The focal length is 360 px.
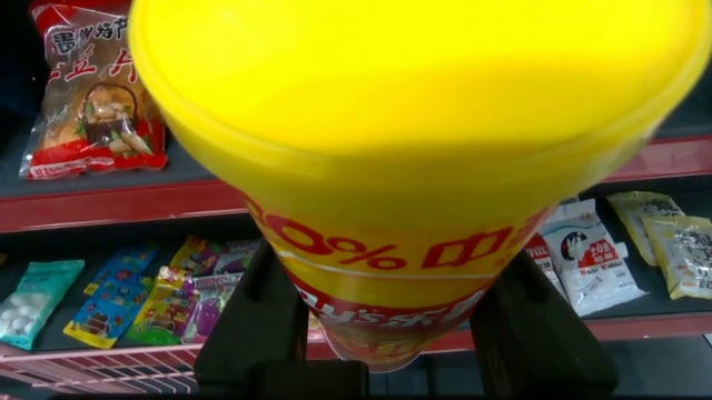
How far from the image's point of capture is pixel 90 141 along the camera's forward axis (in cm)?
41.0

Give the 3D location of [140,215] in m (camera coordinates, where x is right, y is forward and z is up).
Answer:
(-0.247, 0.404, -0.006)

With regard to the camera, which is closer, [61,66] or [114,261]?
[61,66]

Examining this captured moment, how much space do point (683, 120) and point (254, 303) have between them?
456mm

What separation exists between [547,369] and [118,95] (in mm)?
491

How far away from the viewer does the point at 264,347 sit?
0.234ft

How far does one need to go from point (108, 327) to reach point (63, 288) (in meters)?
0.155

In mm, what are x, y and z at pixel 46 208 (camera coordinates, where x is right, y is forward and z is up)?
(-361, 410, 2)

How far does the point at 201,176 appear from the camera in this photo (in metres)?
0.388

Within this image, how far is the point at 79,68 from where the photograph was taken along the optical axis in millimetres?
424

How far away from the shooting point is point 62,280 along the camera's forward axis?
2.567 ft

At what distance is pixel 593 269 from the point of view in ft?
2.242

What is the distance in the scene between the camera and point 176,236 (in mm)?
865

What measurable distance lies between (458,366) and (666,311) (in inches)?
19.23

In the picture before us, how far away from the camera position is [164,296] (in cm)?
74.7

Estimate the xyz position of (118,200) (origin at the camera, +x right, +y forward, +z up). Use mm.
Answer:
(-271, 401, 11)

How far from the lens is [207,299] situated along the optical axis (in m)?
0.713

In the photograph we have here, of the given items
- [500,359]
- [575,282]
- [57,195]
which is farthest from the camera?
[575,282]

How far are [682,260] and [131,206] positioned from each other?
92.9 cm

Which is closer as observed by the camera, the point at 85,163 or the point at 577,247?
the point at 85,163

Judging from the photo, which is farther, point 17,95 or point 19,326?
point 19,326

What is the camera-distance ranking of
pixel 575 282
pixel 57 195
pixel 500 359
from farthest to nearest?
pixel 575 282, pixel 57 195, pixel 500 359

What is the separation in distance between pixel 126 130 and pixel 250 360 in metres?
0.430
